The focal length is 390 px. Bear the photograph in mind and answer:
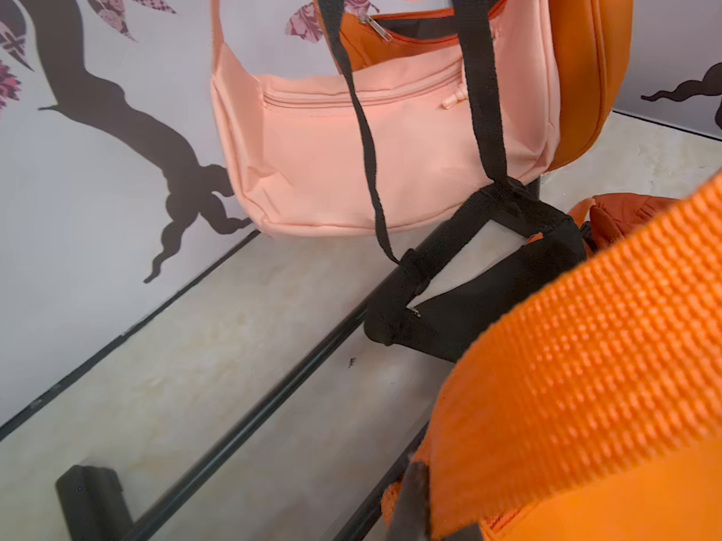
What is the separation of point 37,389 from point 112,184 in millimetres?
280

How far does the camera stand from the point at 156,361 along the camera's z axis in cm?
56.3

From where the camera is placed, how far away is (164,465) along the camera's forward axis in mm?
468

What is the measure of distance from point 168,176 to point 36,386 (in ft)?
1.03

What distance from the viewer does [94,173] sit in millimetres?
548

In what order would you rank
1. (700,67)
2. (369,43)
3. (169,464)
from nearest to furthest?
(369,43) < (169,464) < (700,67)

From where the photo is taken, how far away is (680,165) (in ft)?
1.61

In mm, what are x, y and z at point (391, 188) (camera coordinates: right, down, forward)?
(23, -54, 271)

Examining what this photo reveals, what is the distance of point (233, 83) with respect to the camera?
28.0 centimetres

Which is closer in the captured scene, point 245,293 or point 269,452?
point 269,452

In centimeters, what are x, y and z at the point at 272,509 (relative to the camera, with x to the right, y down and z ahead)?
(-8.2, 22.0, 40.2)

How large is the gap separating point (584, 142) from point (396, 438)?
0.32 meters

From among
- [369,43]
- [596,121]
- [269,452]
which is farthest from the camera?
[269,452]

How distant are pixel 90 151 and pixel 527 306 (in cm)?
60.8

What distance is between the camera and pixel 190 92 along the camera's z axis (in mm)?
578

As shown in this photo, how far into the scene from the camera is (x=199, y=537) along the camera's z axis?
1.345ft

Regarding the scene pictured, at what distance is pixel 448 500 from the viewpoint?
0.231ft

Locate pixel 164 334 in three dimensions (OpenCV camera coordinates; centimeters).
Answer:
(-26.3, 8.3, 58.9)

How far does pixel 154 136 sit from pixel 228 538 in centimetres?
46.6

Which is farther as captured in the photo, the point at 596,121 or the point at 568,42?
the point at 596,121

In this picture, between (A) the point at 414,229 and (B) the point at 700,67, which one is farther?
(B) the point at 700,67

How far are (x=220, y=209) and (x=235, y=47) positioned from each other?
0.741 feet

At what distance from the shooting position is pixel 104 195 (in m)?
0.56
